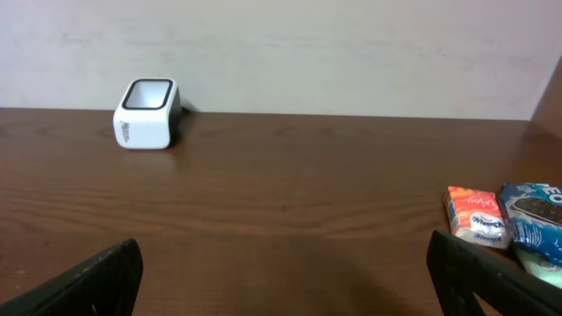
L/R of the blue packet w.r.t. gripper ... right
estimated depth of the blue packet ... 11.8 inches
